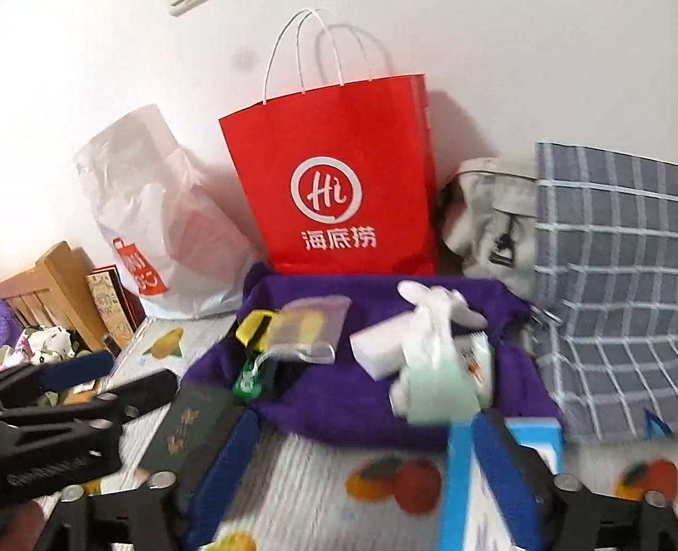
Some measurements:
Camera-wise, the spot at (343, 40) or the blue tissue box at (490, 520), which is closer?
the blue tissue box at (490, 520)
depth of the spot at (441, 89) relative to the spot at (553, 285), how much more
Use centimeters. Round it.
10 cm
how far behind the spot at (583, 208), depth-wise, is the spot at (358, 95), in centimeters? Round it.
5 cm
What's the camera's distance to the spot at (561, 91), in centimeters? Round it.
34 cm
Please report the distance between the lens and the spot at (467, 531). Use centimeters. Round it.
16 cm
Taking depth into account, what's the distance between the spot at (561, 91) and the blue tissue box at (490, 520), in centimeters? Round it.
49 cm
